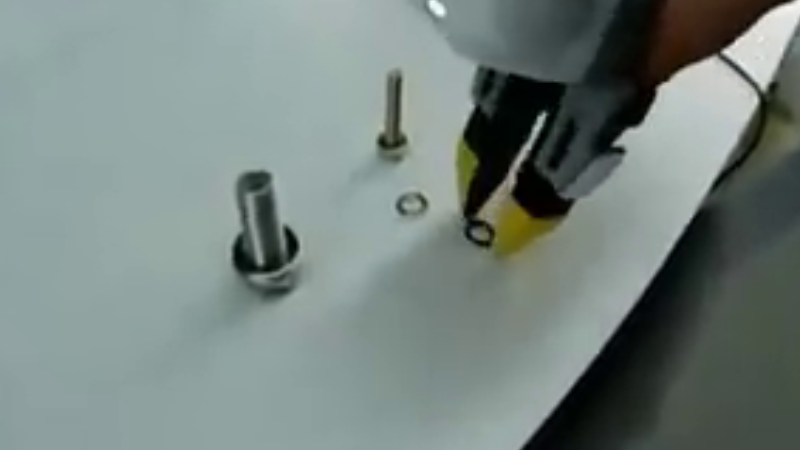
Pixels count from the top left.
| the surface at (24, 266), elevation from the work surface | 0.0 cm |
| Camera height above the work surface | 25.7 cm |
